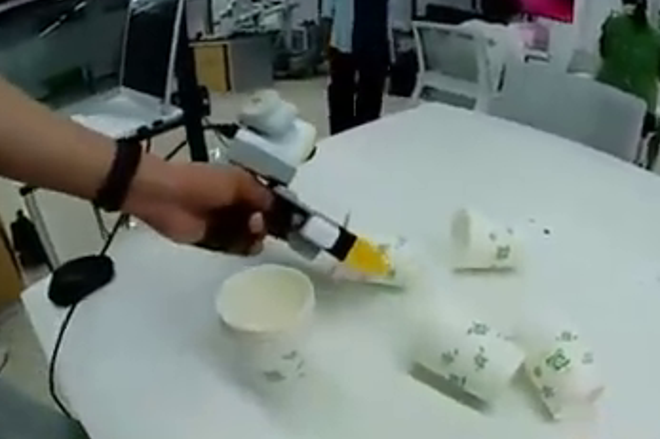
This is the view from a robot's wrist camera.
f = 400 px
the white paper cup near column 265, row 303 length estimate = 3.9 inches
